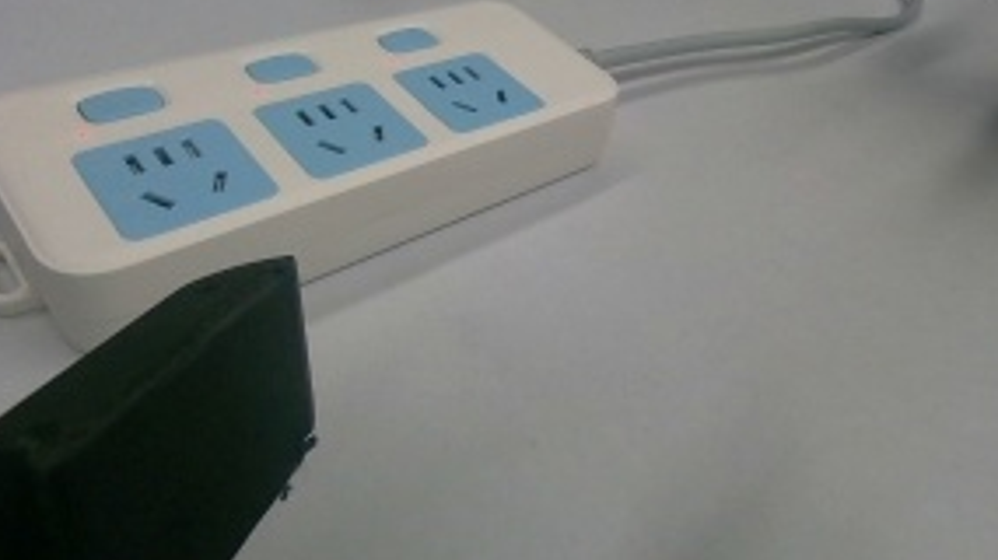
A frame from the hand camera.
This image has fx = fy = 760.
Q1. What is the longest measurement of the power strip at pixel (302, 148) in millimeters? Roughly is fine.
A1. 161

